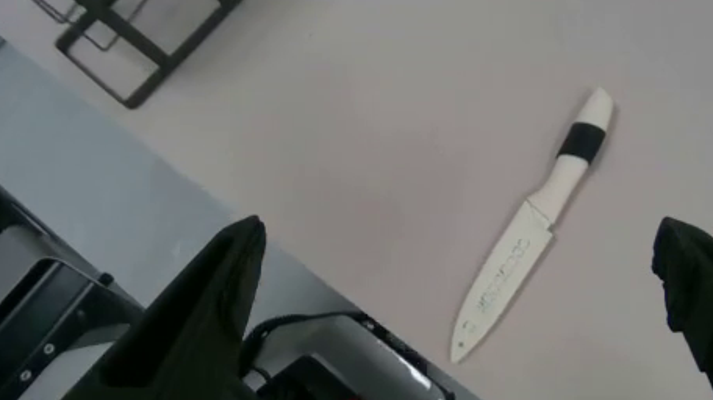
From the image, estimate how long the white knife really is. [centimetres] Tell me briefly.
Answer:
Lengthwise, the white knife comes in at around 19.1 centimeters.
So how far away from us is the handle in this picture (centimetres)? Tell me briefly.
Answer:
The z-distance from the camera to the handle is 32.1 centimeters.
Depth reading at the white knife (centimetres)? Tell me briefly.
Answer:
In this image, the depth of the white knife is roughly 32.3 centimeters.
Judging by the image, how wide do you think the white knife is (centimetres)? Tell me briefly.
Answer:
The width of the white knife is 2.6 centimeters.
